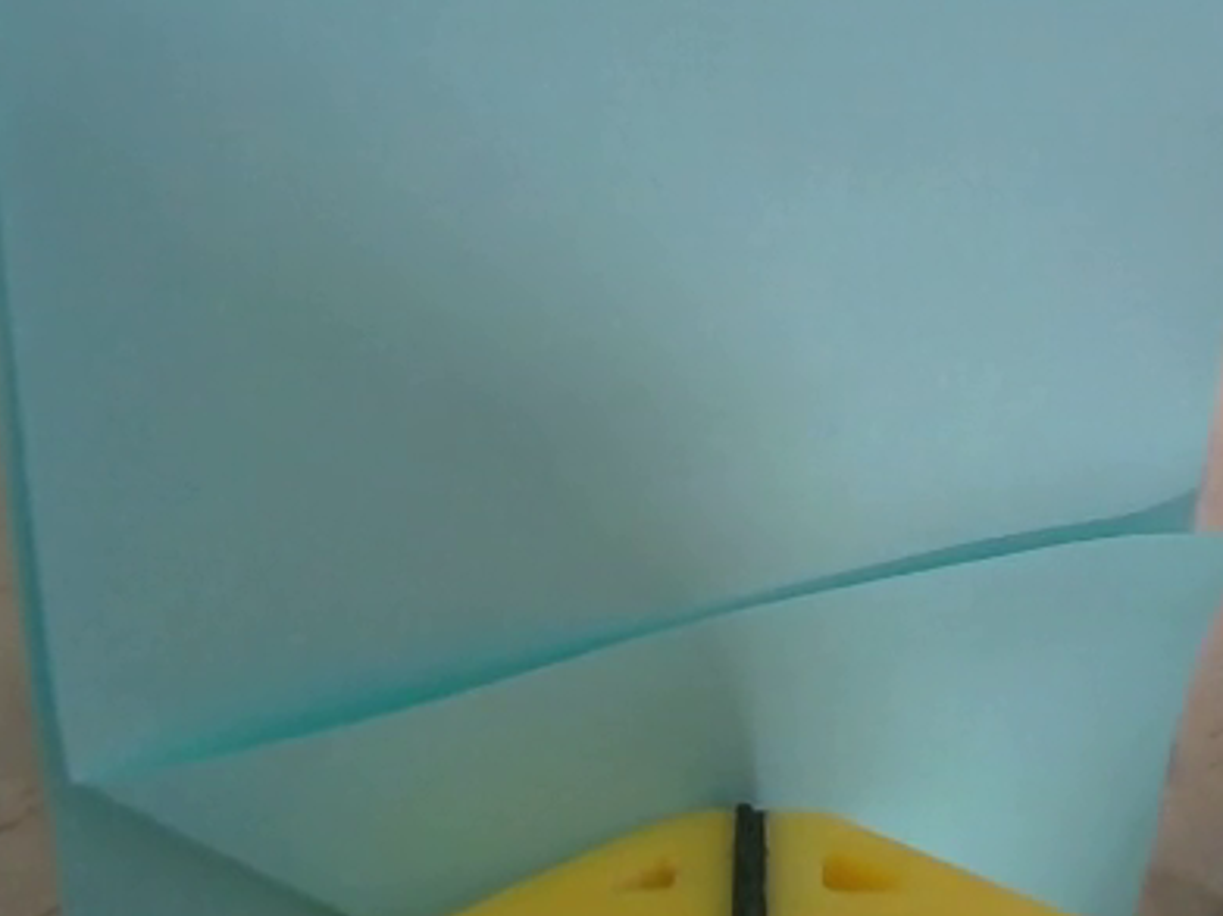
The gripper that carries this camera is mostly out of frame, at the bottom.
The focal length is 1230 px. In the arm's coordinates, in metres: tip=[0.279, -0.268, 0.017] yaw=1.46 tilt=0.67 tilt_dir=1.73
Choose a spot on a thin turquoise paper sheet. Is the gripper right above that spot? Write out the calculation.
Thin turquoise paper sheet: at (614, 148)
Going straight down, the gripper lands at: (732, 867)
Gap right in the picture ≈ -0.009 m
Gap up in the picture ≈ 0.055 m
Picture right, in the arm's axes = (cos(yaw), sin(yaw)) = (cos(1.46), sin(1.46)) = (0.111, 0.994)
Picture up, in the arm's axes = (-sin(yaw), cos(yaw)) = (-0.994, 0.111)
Move = gap right * picture right + gap up * picture up = -0.009 * (0.111, 0.994) + 0.055 * (-0.994, 0.111) = (-0.056, -0.003) m
New position = tip + move = (0.279, -0.268) + (-0.056, -0.003) = (0.223, -0.271) m
Distance to move = sqrt((-0.056)^2 + (-0.003)^2) = 0.056 m
Lined up (within 0.02 m)? 0.056 >= 0.02, so no
